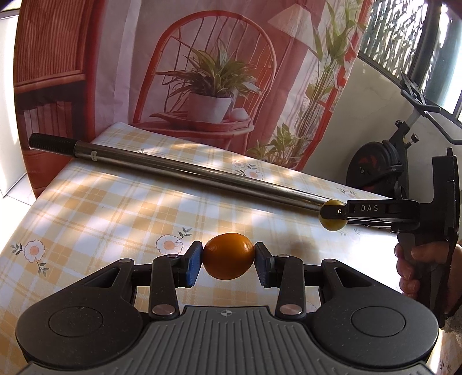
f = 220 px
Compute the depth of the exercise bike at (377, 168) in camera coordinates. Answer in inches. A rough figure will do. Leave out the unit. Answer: 44
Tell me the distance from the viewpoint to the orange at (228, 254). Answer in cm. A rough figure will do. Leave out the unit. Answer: 13
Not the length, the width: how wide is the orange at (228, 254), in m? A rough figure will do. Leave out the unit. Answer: 0.04
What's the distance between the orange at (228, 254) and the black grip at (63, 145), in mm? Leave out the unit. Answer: 349
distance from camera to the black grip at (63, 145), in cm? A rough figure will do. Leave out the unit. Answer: 29
